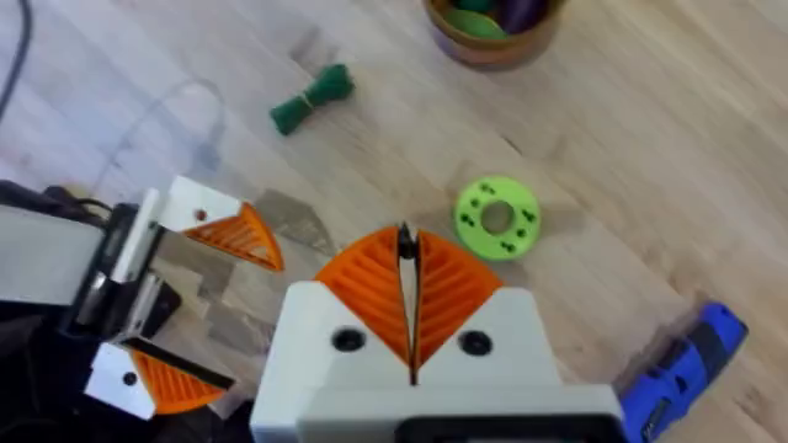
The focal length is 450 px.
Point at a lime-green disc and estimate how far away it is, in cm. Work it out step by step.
Location: (496, 208)
Edges: (458, 198), (536, 238)
Apparent size = sqrt((536 - 458)^2 + (238 - 198)^2) = 88 px
Real size ≈ 9.2 cm
Distance = focal length * real size / apparent size = 450 * 9.2 / 88 = 47.0 cm
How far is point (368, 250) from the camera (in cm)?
15.7
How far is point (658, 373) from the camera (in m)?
0.469
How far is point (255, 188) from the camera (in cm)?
50.8
